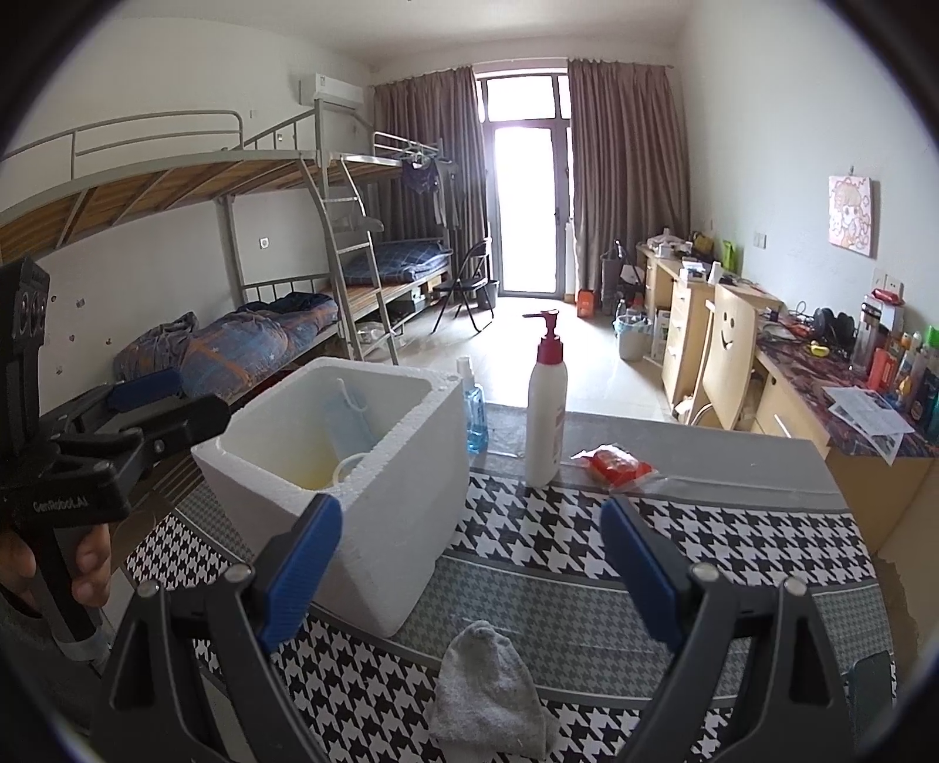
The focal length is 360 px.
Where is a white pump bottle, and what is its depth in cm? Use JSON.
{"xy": [546, 405], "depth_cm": 35.1}
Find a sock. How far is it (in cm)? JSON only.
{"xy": [487, 687], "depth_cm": 19.3}
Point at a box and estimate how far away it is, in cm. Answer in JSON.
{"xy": [405, 488], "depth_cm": 23.2}
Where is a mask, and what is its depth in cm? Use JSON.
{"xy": [350, 422], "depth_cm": 33.6}
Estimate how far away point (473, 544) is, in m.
0.339
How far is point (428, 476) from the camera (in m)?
0.264
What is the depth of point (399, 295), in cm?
302.7
